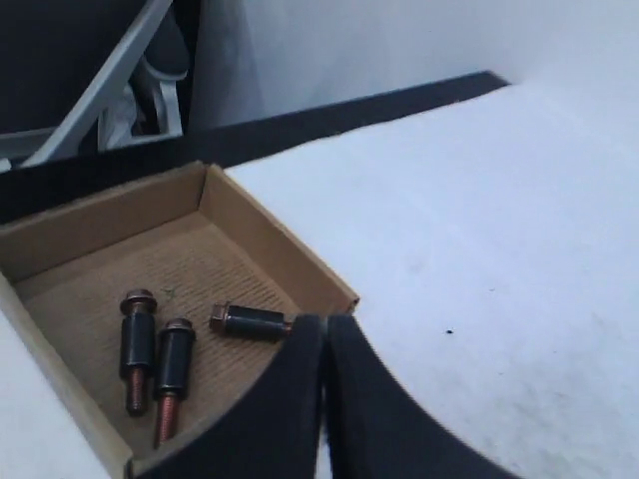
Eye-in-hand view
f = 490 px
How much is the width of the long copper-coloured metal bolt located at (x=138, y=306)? 1.7 centimeters
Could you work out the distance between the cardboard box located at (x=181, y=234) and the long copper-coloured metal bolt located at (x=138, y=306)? 8.2 centimeters
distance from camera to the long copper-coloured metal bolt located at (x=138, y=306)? 28.4 centimeters
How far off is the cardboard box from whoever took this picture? 35.5 centimeters
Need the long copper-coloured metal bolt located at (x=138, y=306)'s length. 7.1 centimeters
